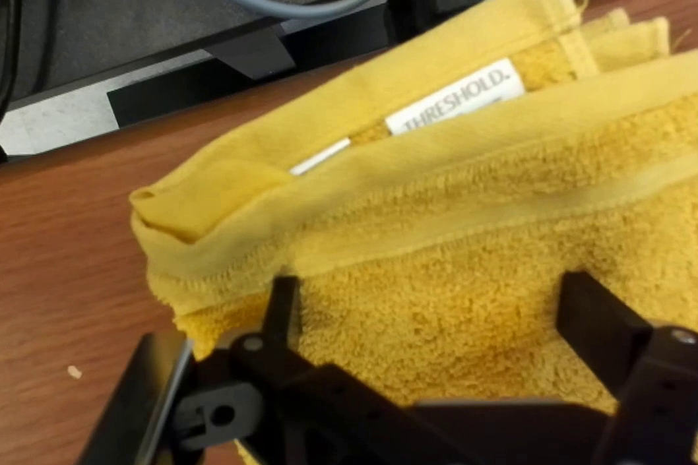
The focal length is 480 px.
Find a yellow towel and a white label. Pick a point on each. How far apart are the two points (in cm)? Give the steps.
Yellow towel: at (431, 229), depth ~ 15.5 cm
White label: at (489, 86), depth ~ 14.8 cm
Difference in the image plane ~ 4.7 cm
Depth difference = 15.5 - 14.8 = 0.7 cm
Distance = sqrt(difference in the image plane**2 + depth difference**2) = sqrt(4.7**2 + 0.7**2) = 4.8 cm
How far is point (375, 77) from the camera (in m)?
0.150
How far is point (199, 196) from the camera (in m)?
0.152
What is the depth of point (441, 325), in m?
0.159
